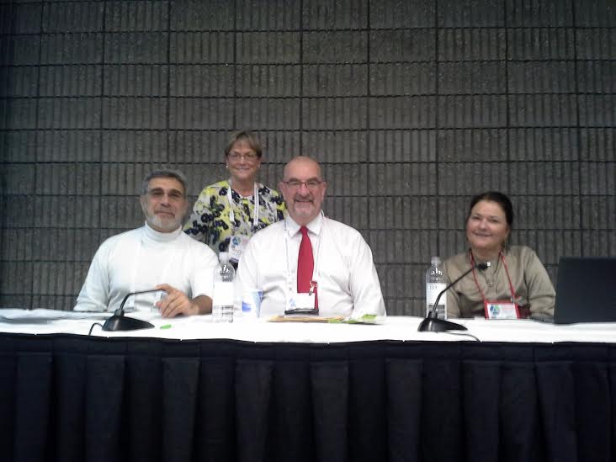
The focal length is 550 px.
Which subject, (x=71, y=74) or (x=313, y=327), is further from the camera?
(x=71, y=74)

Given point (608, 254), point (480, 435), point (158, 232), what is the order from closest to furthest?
point (480, 435), point (158, 232), point (608, 254)

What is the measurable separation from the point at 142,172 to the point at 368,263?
2274 millimetres

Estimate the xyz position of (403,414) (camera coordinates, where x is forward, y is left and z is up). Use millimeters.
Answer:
(1481, -257, -494)

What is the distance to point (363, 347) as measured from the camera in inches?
60.3

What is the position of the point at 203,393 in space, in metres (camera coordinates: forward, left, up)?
(1.55, 0.29, -0.46)

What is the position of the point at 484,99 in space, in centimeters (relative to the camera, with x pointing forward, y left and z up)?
(420, -135, 100)

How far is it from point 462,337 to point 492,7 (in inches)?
136

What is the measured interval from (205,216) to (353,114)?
1552mm

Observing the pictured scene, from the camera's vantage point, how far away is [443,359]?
151cm

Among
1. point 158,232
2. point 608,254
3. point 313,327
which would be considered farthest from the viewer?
point 608,254

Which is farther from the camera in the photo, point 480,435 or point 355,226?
point 355,226

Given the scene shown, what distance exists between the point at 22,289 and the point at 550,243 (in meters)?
4.11

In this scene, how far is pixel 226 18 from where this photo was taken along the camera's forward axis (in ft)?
14.2

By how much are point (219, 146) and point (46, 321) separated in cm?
259

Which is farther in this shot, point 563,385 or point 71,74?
point 71,74

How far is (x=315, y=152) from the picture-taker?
14.0ft

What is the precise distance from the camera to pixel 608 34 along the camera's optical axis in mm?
4172

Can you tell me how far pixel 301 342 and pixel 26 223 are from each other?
356 centimetres

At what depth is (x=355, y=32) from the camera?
429 cm

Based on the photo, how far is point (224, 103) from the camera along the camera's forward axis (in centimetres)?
432

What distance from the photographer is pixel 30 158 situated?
4379 millimetres

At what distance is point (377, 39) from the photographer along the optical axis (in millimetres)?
4281
